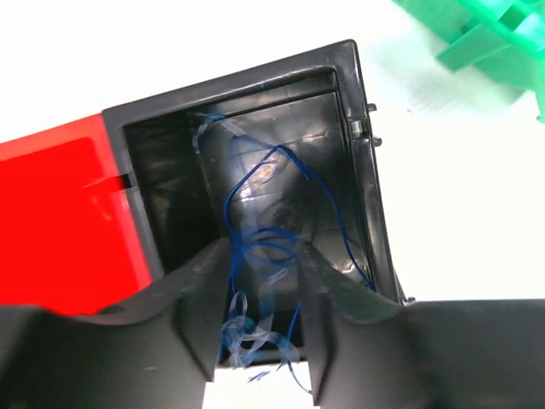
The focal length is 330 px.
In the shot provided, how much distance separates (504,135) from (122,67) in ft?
0.82

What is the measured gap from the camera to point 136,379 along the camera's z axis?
0.231 ft

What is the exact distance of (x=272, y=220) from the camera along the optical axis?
23.5 cm

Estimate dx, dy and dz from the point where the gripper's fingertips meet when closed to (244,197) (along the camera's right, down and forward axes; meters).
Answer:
(-0.015, -0.025, 0.085)

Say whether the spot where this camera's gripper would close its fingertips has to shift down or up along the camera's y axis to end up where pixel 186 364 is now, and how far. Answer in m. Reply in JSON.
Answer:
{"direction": "down", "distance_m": 0.034}

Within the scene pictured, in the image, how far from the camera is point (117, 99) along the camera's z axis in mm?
239

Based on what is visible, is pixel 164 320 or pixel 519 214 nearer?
pixel 164 320

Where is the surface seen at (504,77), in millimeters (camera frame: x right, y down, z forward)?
(119, -68, 170)

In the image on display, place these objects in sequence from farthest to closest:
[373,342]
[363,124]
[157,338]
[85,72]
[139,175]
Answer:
[85,72], [139,175], [363,124], [157,338], [373,342]

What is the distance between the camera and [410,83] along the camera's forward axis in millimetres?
197

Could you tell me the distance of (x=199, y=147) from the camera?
233 millimetres

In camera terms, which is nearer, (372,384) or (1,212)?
(372,384)

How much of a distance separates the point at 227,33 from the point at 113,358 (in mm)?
206

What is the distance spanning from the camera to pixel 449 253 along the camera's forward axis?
0.707ft

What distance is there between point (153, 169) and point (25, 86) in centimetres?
16.4

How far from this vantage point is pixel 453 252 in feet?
0.70

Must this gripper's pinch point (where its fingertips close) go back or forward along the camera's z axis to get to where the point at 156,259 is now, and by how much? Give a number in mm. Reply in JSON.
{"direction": "forward", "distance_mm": 21}

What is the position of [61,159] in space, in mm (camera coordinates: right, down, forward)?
(-117, -27, 180)

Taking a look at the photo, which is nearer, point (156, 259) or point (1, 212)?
point (156, 259)

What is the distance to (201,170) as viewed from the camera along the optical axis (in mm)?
234

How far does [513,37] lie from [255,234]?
176mm

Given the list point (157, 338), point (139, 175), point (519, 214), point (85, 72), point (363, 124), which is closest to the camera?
point (157, 338)

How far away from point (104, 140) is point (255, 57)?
4.19 inches

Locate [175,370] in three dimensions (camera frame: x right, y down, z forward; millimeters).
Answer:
(-29, 47, 97)

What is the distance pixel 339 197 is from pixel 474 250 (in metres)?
0.09

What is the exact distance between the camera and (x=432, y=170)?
206 mm

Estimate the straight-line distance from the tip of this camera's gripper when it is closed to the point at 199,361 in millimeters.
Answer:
53
